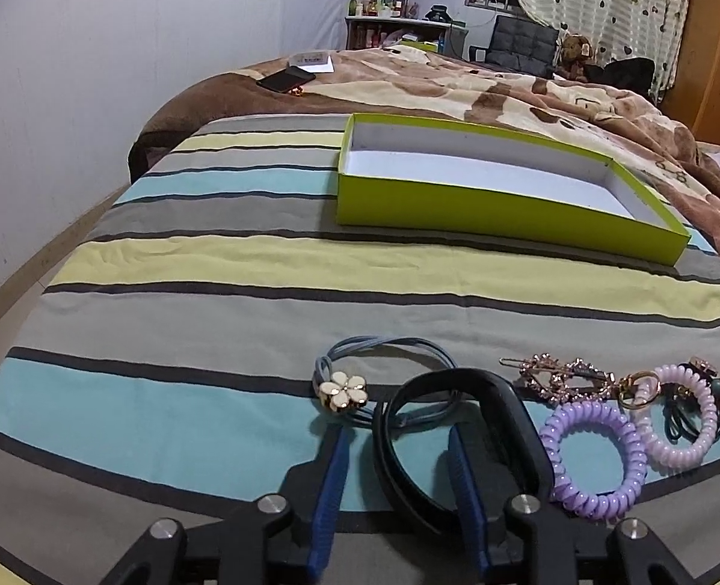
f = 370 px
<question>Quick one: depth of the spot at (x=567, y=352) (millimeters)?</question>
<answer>155</answer>
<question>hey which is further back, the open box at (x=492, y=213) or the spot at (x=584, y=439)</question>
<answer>open box at (x=492, y=213)</answer>
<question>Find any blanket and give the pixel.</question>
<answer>(x=582, y=100)</answer>
